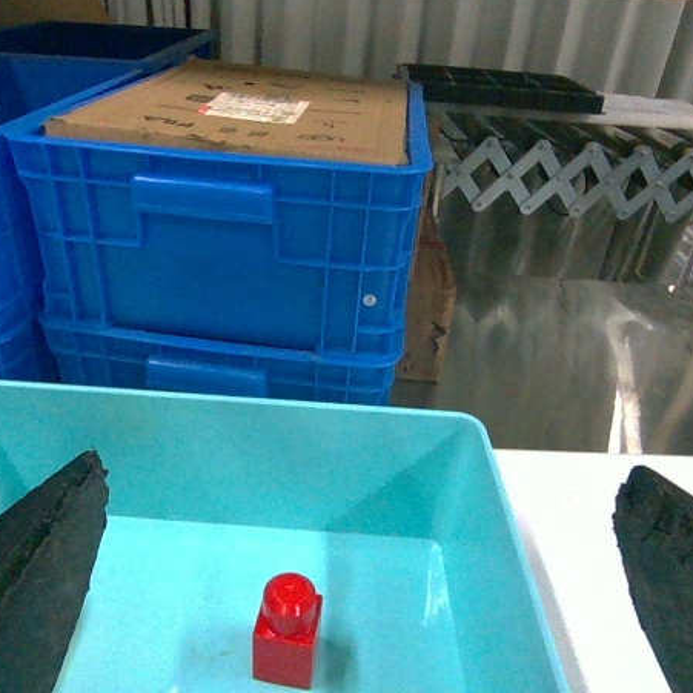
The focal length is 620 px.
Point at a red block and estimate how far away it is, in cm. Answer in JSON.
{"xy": [289, 629], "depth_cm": 29.7}
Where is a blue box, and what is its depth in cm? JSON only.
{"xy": [191, 447], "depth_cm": 37.8}
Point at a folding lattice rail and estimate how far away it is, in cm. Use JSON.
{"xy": [573, 179], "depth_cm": 135.2}
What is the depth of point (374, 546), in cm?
39.4
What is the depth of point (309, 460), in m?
0.378
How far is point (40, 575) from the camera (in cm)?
7.6
